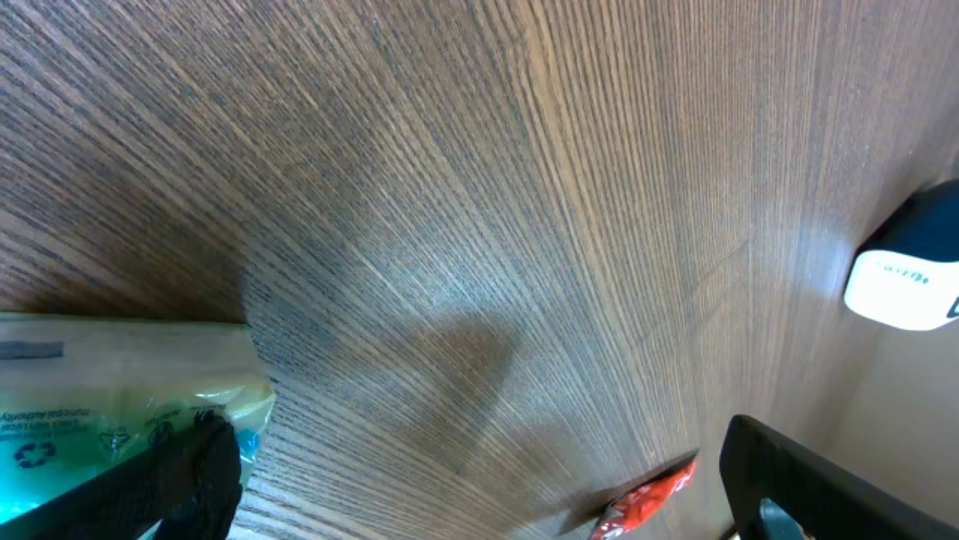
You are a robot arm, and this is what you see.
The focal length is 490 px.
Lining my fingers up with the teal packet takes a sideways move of 0.061 metres left.
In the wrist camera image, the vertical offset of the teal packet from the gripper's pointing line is 0.020 metres up.
